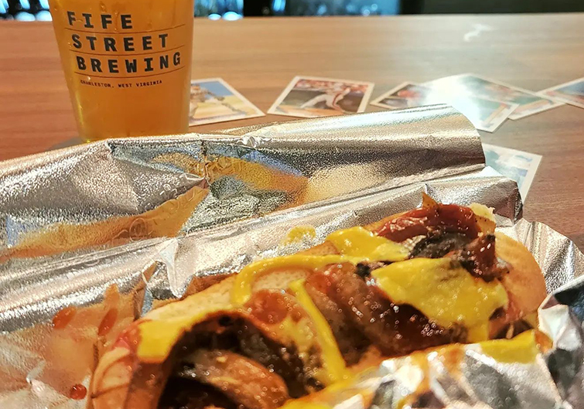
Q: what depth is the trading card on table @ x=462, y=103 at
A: about 557 mm
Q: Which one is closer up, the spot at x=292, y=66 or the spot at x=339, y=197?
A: the spot at x=339, y=197
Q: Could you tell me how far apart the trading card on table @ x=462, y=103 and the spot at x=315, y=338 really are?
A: about 283 mm
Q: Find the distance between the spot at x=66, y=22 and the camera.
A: about 382 mm
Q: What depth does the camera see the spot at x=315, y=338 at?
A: about 320 mm
